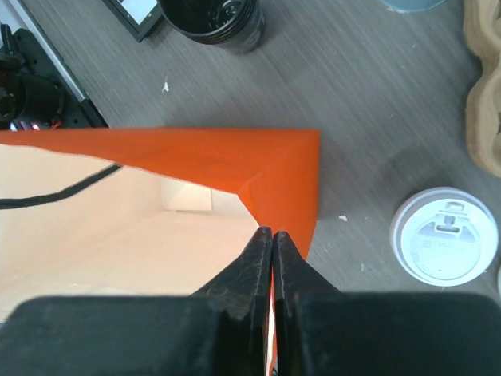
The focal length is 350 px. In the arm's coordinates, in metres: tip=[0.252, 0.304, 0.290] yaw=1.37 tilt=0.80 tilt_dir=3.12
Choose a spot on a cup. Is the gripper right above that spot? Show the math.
Cup: pixel (236, 29)
Spot straight below the gripper: (312, 187)
Gap right in the image ~ -0.066 m
Gap up in the image ~ 0.150 m
Image right, in the arm's axes = (cos(yaw), sin(yaw)) = (cos(1.37), sin(1.37)) = (0.199, 0.980)
Image up, in the arm's axes = (-sin(yaw), cos(yaw)) = (-0.980, 0.199)
Move = gap right * image right + gap up * image up = -0.066 * (0.199, 0.980) + 0.150 * (-0.980, 0.199) = (-0.160, -0.035) m
New position = tip + move = (0.252, 0.304) + (-0.160, -0.035) = (0.092, 0.269) m
Distance to move = sqrt((-0.160)**2 + (-0.035)**2) = 0.164 m
Lined up (within 0.02 m)? 0.164 >= 0.02, so no
